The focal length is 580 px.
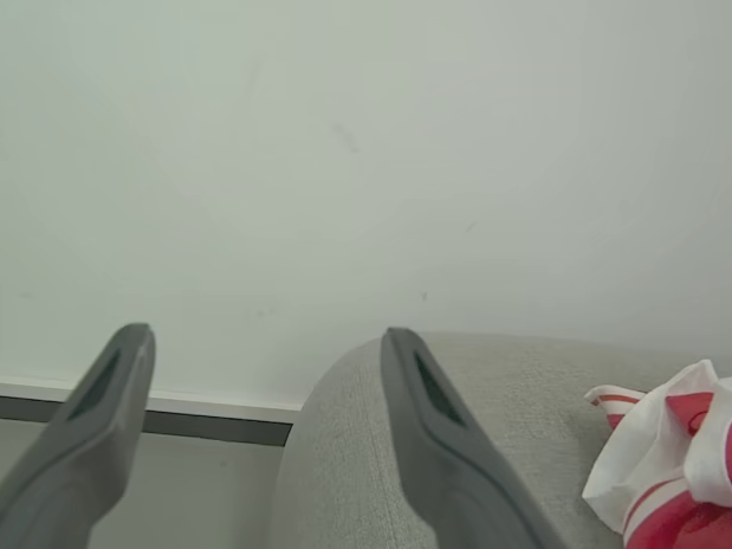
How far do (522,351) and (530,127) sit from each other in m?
0.301

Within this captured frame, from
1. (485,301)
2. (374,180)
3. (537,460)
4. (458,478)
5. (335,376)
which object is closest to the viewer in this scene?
(458,478)

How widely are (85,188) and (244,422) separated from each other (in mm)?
369

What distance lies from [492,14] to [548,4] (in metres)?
0.054

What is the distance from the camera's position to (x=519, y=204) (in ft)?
2.255

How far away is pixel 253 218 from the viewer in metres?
0.650

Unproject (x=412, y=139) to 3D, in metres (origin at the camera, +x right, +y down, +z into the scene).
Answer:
(0.047, -0.144, 0.638)

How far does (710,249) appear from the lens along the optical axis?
744mm

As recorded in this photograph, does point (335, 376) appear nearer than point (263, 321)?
Yes

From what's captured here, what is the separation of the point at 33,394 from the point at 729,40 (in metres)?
0.892

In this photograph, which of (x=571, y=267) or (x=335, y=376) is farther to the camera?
(x=571, y=267)

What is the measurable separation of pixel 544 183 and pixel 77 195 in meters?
0.520

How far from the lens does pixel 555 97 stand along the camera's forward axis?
640 millimetres

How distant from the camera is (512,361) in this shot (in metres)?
0.431

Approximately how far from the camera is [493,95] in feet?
2.065

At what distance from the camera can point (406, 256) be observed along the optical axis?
69.6cm

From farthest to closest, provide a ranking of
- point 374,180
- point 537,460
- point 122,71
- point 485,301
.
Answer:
1. point 485,301
2. point 374,180
3. point 122,71
4. point 537,460

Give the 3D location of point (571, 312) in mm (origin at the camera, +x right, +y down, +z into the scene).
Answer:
(253, 49, 763)

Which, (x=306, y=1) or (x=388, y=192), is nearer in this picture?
(x=306, y=1)

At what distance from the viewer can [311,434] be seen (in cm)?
42.1

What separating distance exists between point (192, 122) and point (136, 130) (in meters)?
0.060

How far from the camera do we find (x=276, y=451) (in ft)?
2.573

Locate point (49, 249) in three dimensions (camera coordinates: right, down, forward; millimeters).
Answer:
(-369, -32, 630)
